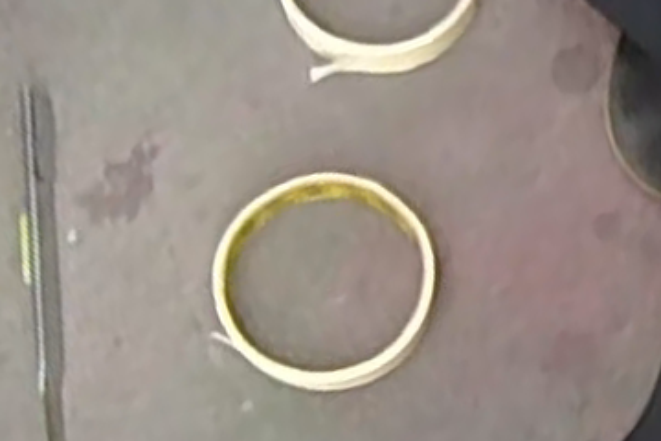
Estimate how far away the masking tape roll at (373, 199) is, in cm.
49.8
